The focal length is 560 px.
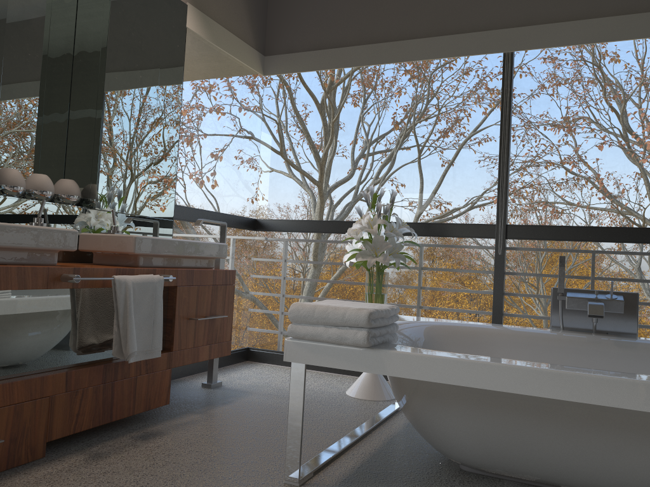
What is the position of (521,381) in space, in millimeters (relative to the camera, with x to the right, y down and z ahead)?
(583, 426, 1671)

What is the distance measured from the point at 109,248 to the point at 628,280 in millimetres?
5514

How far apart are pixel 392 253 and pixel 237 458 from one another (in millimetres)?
1577

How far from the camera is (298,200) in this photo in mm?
6595

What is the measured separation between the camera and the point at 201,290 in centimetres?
292

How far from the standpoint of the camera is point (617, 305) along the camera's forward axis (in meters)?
2.74

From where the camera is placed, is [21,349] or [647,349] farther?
[647,349]

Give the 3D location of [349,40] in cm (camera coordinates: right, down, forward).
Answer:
(18, -142, 405)

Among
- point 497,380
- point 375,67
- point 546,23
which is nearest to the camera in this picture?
point 497,380

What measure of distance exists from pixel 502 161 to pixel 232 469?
2.49 m

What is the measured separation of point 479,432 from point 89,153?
2.25 metres

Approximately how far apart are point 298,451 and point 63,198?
5.56 feet

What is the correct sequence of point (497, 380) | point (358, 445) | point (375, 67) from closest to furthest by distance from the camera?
point (497, 380)
point (358, 445)
point (375, 67)

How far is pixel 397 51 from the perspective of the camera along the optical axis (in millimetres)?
3879

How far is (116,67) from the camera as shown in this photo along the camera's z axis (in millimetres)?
2928

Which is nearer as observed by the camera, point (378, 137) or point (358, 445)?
point (358, 445)

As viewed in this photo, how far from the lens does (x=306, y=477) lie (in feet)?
6.58

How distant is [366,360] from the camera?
1.87 meters

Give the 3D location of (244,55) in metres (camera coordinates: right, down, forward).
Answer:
(-0.58, -1.32, 4.06)

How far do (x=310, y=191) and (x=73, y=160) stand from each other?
1588cm

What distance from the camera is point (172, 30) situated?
3344 mm

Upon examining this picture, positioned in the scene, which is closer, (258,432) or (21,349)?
(21,349)

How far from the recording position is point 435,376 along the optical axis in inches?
69.9
